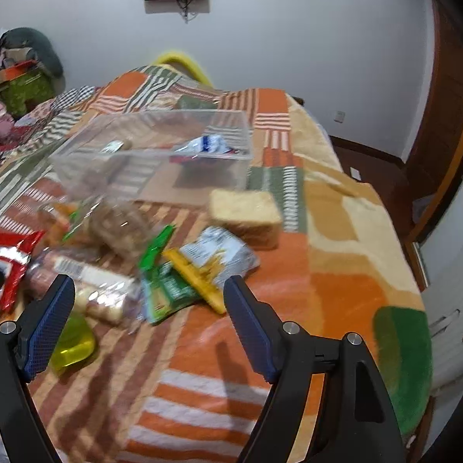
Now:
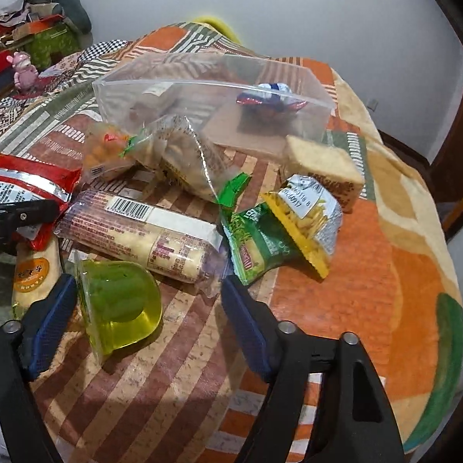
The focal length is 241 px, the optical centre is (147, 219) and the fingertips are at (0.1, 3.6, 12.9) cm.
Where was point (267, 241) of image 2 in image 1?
[172, 289]
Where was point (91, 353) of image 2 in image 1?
[50, 370]
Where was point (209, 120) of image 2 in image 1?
[151, 178]
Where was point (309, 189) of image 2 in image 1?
[211, 242]
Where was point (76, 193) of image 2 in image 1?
[34, 254]
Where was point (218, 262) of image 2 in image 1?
[136, 307]
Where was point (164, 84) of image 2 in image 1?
[113, 146]
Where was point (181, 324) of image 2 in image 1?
[112, 351]
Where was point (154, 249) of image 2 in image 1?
[88, 300]
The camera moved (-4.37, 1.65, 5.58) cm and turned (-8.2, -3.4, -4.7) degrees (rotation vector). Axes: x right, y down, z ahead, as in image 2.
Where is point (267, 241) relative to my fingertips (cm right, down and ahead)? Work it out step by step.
Match in image 1: (172, 289)
Lens distortion: too large to triangulate
Estimated depth ≈ 13.2 cm
Right of the camera ≈ 7.2 cm
Down from the camera ≈ 1.3 cm
From the fingertips = (right, down, depth) − fingertips = (7.2, 1.3, 13.2) − (0.1, 3.6, 12.9) = (7.1, -2.3, 0.3) cm
If I closed now, would that point be between the fingertips? no
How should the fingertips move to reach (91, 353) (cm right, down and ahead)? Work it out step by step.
Match in image 1: (50, 370)
Lens distortion: too large to triangulate
Estimated depth ≈ 11.4 cm
Right of the camera ≈ -3.0 cm
Down from the camera ≈ 7.3 cm
From the fingertips = (right, down, depth) − fingertips = (-3.0, 7.3, 11.4) − (0.1, 3.6, 12.9) = (-3.1, 3.7, -1.5) cm
If I closed now, would that point be between the fingertips? no
